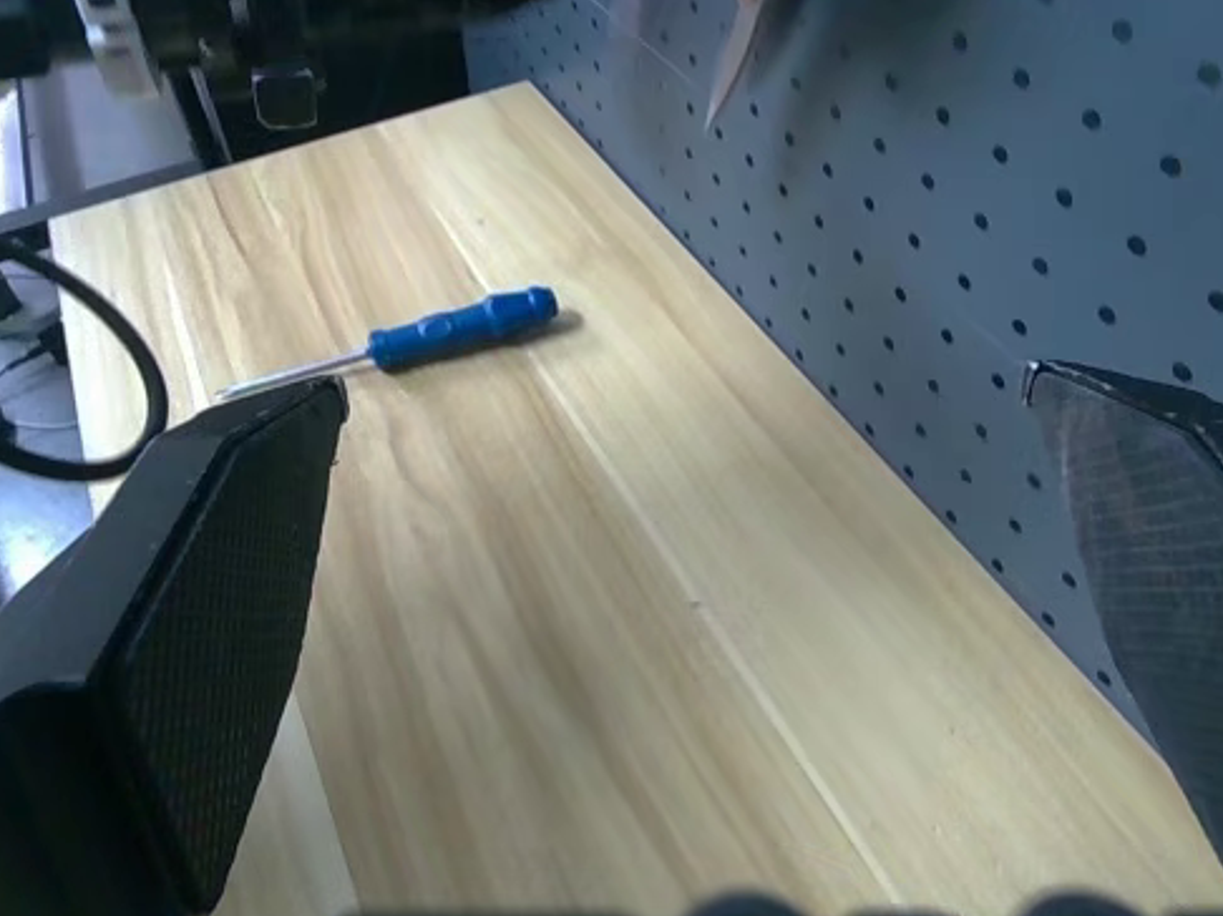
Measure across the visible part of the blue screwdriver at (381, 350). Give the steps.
True size ≈ 15.8 cm
Endpoints: (216, 398), (555, 301)
Apparent size = √((555 − 216)² + (398 − 301)²) = 353 px
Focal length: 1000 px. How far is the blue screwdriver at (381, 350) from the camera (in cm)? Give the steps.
Depth = focal length × true size / apparent size = 1000 × 15.8 / 353 = 44.8 cm
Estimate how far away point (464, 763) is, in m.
0.315
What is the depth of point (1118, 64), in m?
0.235
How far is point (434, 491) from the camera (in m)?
0.397
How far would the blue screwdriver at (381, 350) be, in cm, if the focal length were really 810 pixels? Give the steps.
Depth = focal length × true size / apparent size = 810 × 15.8 / 353 = 36.3 cm
